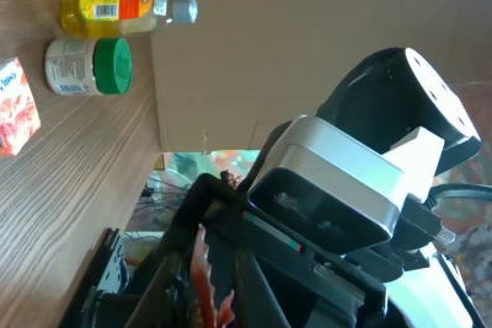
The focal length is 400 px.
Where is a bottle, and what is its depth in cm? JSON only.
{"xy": [108, 12], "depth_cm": 47.7}
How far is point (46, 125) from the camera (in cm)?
45.0
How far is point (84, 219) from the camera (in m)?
0.551
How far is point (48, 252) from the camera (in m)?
0.457
